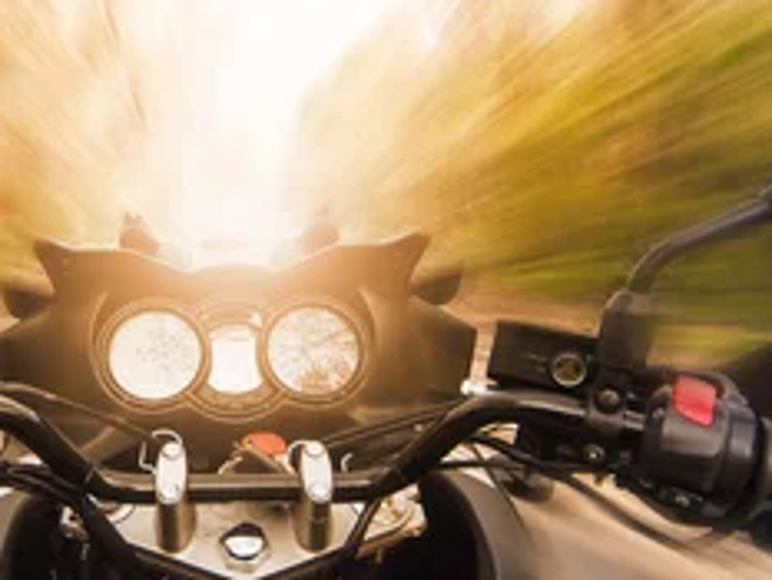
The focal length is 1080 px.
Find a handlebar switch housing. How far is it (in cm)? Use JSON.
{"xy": [700, 442], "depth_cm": 57.4}
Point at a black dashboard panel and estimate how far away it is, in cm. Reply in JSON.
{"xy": [250, 303], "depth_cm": 79.4}
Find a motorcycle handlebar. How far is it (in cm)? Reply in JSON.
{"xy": [84, 472], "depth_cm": 61.2}
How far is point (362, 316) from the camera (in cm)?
79.7
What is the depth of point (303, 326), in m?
0.802
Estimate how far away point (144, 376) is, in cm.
79.5
